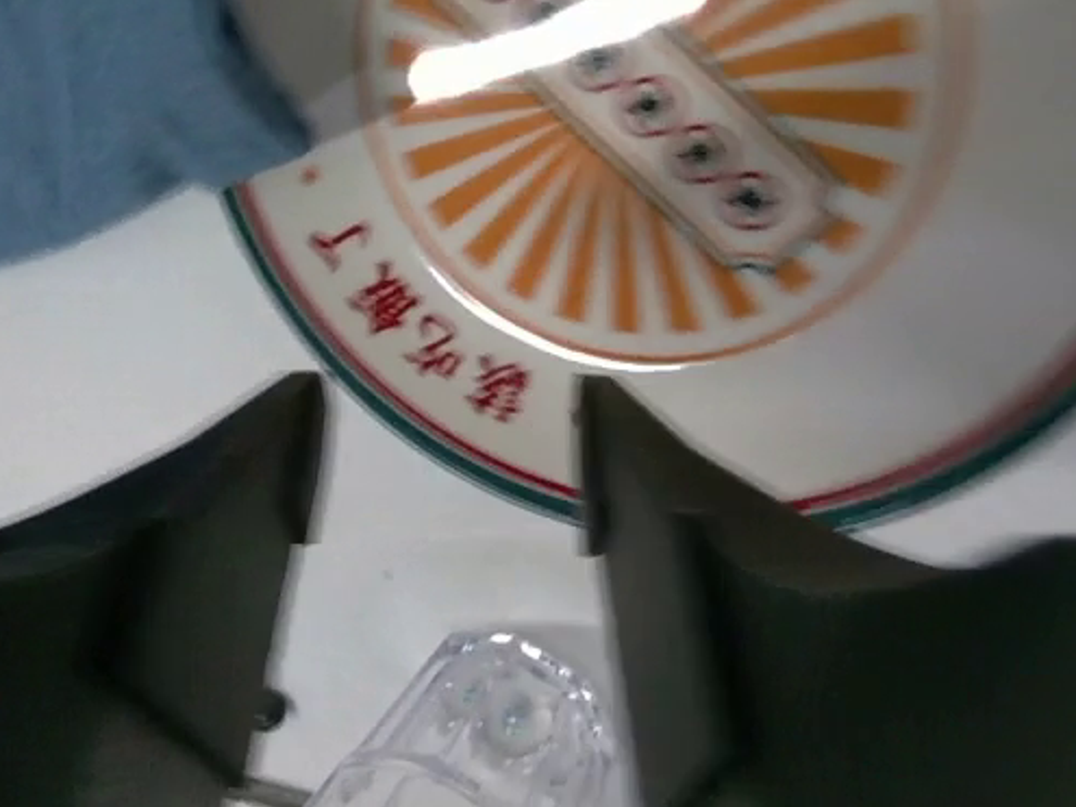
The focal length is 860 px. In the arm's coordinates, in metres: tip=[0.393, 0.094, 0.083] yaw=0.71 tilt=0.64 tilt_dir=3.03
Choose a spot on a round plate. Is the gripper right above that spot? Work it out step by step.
Round plate: at (746, 75)
Spot straight below the gripper: (578, 271)
Gap right in the image ≈ 0.032 m
Gap up in the image ≈ 0.048 m
Image right, in the arm's axes = (cos(yaw), sin(yaw)) = (cos(0.71), sin(0.71)) = (0.758, 0.652)
Image up, in the arm's axes = (-sin(yaw), cos(yaw)) = (-0.652, 0.758)
Move = gap right × image right + gap up × image up = 0.032 × (0.758, 0.652) + 0.048 × (-0.652, 0.758) = (-0.007, 0.057) m
Target = tip + move = (0.393, 0.094) + (-0.007, 0.057) = (0.386, 0.151) m
Distance to move = √((-0.007)² + 0.057²) = 0.057 m
Lined up (within 0.02 m)? 0.057 ≥ 0.02, so no
